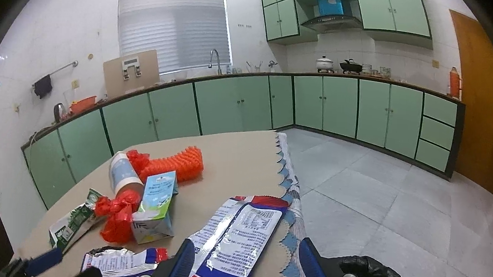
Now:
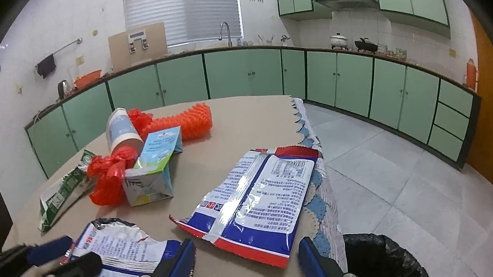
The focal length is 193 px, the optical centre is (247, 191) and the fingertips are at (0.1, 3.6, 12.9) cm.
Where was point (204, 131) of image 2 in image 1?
[197, 173]
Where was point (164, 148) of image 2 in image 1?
[163, 193]
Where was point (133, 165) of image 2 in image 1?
[137, 208]
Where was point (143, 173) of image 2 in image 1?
[148, 218]
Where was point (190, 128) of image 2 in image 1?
[184, 171]
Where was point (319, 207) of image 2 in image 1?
[292, 242]
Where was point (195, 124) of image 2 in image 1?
[188, 167]
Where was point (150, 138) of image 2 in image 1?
[150, 181]
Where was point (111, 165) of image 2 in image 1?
[120, 209]
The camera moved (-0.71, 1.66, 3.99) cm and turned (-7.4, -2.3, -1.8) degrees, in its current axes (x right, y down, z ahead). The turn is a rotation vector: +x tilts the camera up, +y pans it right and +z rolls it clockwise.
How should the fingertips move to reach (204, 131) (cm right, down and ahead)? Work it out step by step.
Match in image 1: (197, 173)
Lens distortion: too large to triangulate
Depth by eye ≈ 27.2 cm
Right of the camera ≈ -6.3 cm
Down from the camera ≈ -8.9 cm
From the fingertips = (right, down, depth) − fingertips = (-6.3, -8.9, 27.2) − (0.1, 3.6, 12.9) = (-6.4, -12.5, 14.3) cm
If I closed now, would that point be between the fingertips? no
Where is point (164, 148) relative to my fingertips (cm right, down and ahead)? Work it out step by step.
Match in image 1: (163, 193)
Lens distortion: too large to triangulate
Depth by eye ≈ 20.1 cm
Right of the camera ≈ -9.4 cm
Down from the camera ≈ -4.9 cm
From the fingertips = (right, down, depth) − fingertips = (-9.4, -4.9, 20.1) − (0.1, 3.6, 12.9) = (-9.5, -8.5, 7.2) cm
If I closed now, would that point be between the fingertips? no
